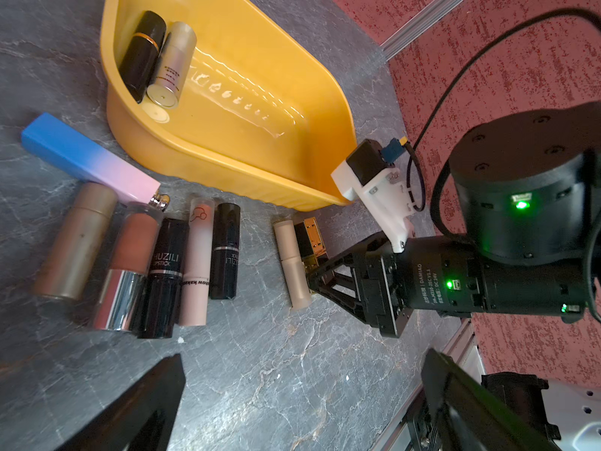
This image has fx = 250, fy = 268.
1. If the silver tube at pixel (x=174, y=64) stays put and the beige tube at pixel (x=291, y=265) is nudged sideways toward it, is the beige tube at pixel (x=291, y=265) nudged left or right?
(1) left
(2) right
1
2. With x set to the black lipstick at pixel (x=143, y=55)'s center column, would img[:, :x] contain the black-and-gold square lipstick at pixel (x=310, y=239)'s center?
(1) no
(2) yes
1
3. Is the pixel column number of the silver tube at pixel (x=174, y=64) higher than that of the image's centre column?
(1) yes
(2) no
2
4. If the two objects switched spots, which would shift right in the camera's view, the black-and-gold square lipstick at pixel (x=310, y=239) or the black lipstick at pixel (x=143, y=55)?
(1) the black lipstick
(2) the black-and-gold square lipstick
1
